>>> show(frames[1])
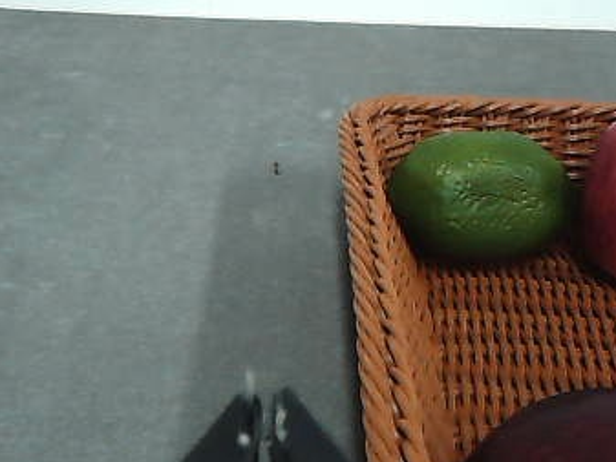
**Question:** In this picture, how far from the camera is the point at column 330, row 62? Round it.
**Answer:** About 64 centimeters

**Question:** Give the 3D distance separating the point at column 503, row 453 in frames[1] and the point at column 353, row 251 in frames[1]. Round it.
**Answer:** About 10 centimeters

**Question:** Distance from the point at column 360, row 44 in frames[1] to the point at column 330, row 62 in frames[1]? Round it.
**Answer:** About 6 centimeters

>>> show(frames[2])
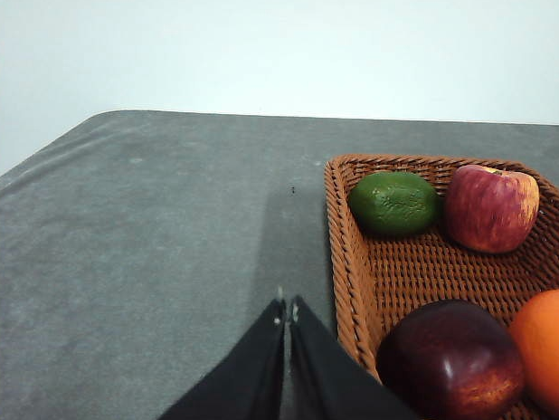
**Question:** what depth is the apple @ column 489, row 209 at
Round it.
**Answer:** About 32 centimeters

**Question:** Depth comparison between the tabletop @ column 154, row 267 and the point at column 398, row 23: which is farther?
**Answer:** The point at column 398, row 23

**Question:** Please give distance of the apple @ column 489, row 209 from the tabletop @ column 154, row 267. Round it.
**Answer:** About 28 centimeters

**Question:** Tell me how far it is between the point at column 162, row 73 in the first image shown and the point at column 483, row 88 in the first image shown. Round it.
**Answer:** About 23 centimeters

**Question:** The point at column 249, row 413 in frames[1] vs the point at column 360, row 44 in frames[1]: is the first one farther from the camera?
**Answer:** No

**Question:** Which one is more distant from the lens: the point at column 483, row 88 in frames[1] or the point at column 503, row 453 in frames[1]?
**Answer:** The point at column 483, row 88 in frames[1]

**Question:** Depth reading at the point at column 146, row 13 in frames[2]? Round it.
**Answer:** About 67 centimeters

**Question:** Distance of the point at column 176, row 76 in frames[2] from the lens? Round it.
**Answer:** About 71 centimeters

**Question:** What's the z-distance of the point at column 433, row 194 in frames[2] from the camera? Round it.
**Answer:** About 36 centimeters

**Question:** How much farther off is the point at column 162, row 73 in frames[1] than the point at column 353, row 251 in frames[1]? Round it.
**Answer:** About 31 centimeters

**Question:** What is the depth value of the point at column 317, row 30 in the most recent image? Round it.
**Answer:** About 67 centimeters

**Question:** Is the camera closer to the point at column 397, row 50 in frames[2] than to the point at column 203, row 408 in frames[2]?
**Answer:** No

